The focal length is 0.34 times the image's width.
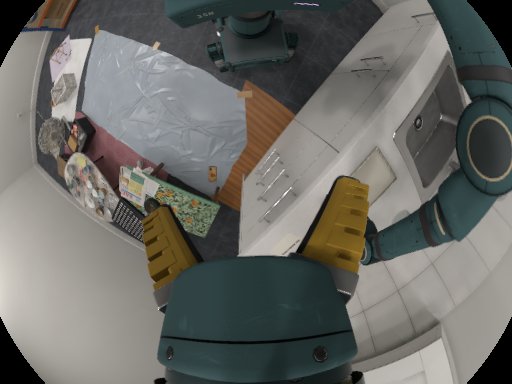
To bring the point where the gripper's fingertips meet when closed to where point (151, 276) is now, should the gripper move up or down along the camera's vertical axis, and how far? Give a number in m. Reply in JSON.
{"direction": "down", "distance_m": 0.026}

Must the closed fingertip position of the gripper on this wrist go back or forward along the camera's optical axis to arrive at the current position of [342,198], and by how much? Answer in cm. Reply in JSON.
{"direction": "back", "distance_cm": 3.4}

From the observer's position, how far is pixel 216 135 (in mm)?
1266

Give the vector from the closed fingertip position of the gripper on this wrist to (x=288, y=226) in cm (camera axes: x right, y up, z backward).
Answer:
(11.2, -10.5, -44.7)

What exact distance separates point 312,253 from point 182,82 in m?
1.39

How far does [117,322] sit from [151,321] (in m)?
0.42

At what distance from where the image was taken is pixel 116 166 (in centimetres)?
134.2

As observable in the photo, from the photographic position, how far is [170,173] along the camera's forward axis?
1.42 meters

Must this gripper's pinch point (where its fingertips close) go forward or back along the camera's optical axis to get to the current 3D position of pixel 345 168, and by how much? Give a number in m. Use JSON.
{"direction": "forward", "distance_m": 0.332}

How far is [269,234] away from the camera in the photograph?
58.2 cm

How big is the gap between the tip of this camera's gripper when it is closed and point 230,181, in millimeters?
1405

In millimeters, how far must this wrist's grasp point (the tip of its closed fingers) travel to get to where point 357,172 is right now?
462

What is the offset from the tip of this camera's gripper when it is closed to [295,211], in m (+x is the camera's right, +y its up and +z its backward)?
(0.127, -0.050, -0.411)

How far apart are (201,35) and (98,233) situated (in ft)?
8.26

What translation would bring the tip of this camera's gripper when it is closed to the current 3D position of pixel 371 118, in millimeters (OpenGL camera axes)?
(331, 220, -263)

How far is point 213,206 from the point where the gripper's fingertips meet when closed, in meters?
1.16

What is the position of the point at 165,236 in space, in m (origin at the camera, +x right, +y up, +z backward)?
(-0.048, -0.024, -0.081)

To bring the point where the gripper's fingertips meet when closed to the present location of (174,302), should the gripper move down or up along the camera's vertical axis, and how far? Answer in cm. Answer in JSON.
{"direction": "down", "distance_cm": 2.1}

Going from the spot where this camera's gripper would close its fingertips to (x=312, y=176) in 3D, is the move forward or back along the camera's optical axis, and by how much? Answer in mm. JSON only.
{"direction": "forward", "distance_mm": 472}

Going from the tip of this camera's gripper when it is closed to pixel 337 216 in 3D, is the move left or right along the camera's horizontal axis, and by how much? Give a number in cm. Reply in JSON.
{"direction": "right", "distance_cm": 4.0}
